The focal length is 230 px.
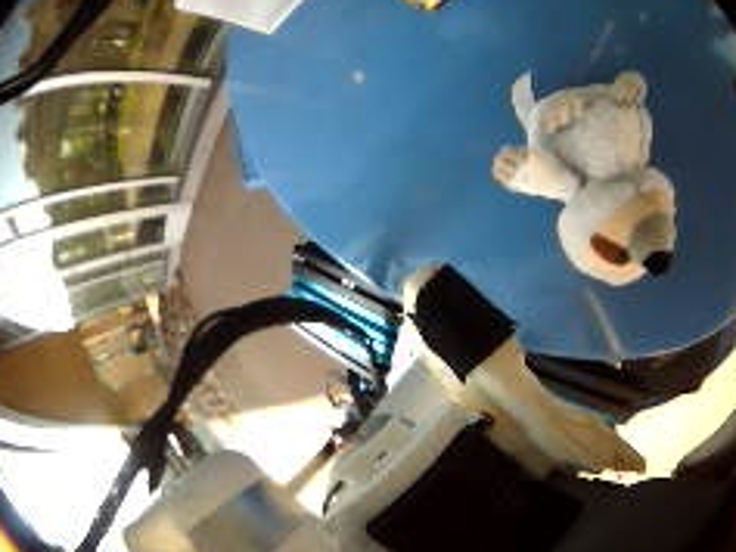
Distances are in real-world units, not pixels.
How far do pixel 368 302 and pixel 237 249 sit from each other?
6.346 ft

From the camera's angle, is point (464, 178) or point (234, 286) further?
point (234, 286)

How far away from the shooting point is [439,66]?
6.17 inches

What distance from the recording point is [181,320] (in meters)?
3.687

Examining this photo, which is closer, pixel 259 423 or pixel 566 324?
pixel 566 324

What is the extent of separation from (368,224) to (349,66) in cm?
18.2

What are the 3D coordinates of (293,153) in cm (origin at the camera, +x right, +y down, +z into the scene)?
(-9.9, -16.1, 27.8)

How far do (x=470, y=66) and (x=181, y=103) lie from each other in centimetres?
216.1

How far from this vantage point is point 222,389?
3.721m

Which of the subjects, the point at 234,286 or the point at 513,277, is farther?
the point at 234,286

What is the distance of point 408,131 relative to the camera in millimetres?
196

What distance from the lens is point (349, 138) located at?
0.230 m

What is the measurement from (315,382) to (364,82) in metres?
1.996

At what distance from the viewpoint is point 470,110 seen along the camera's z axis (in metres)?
0.160

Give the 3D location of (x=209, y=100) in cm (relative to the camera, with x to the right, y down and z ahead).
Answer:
(-117.4, -126.1, 122.3)

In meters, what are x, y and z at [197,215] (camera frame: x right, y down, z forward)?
(-1.953, -0.651, 2.264)

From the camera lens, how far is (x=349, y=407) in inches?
21.18

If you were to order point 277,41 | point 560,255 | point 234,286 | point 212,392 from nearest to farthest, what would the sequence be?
point 560,255 < point 277,41 < point 234,286 < point 212,392

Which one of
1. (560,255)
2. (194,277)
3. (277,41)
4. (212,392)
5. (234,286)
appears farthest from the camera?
(212,392)

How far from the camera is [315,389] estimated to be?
6.108ft

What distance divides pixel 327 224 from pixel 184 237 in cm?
345.9

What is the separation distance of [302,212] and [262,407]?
10.955ft

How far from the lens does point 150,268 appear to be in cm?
278.8
